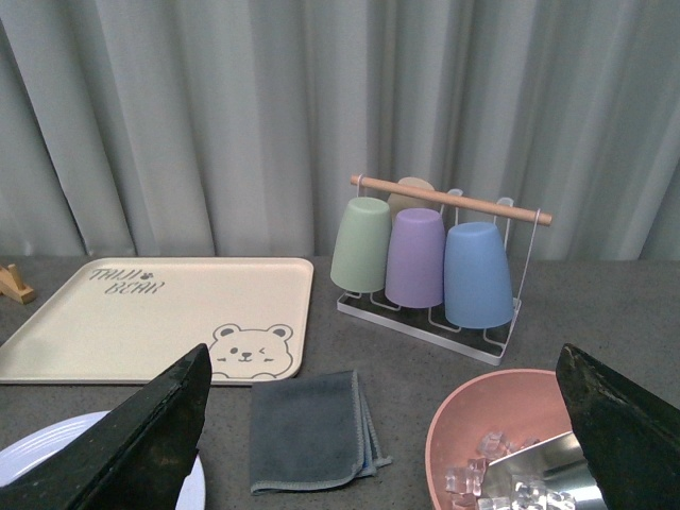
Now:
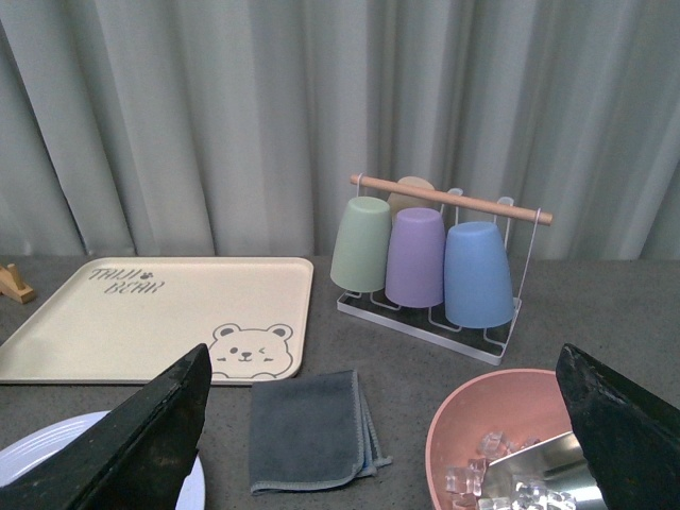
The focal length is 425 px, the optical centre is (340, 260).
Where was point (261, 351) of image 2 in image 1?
[262, 351]
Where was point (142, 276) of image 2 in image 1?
[143, 277]
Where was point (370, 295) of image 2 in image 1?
[370, 296]
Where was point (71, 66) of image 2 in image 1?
[72, 67]
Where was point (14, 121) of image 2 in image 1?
[15, 122]
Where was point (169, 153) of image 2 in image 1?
[169, 154]
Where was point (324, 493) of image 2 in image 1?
[324, 493]
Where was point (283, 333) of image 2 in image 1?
[283, 333]
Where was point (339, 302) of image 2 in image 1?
[339, 302]
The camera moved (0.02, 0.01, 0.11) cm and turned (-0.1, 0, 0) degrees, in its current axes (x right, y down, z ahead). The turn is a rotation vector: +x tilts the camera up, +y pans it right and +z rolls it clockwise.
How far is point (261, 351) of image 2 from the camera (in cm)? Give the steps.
In image 1: (262, 351)
Lens distortion: small
Corrected for the turn = (262, 351) rotated by (0.1, 0, 0) degrees = (262, 350)
Shift in x = 262 - 261 = 1 px, too small to triangulate
Depth by eye ≈ 53.7 cm
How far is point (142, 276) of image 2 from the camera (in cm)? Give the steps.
In image 1: (143, 277)
Lens distortion: small
Corrected for the turn = (143, 277) rotated by (0.1, 0, 0) degrees = (143, 276)
Shift in x = 143 - 142 = 1 px, too small to triangulate
Depth by eye ≈ 69.2 cm
